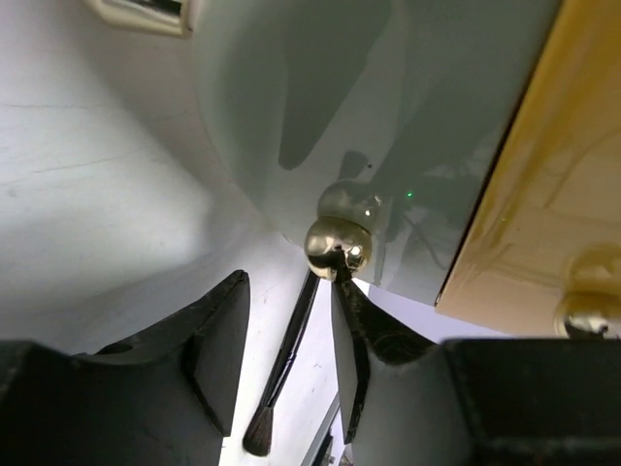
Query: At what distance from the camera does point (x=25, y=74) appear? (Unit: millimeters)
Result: 79
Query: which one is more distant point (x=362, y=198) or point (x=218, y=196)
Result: point (x=218, y=196)
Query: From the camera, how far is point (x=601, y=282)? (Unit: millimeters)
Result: 107
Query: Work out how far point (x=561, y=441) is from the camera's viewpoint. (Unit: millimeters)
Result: 29
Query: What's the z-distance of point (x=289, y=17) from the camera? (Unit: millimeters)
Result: 77
